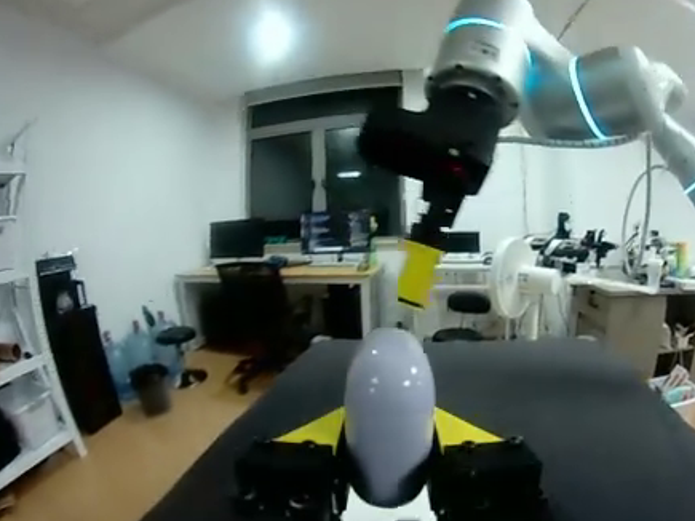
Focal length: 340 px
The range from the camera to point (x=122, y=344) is 73.7in.
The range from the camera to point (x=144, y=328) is 86.2in.
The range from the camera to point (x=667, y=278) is 46.2in.
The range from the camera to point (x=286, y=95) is 124.3in.
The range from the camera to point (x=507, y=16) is 9.9in.
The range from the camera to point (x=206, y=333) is 115.4in.
